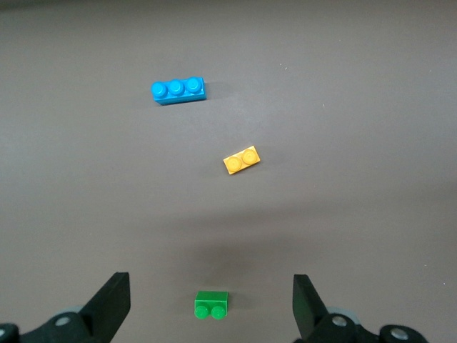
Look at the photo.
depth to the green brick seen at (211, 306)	521 millimeters
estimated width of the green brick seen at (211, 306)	63 millimeters
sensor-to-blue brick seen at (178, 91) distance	494 millimeters
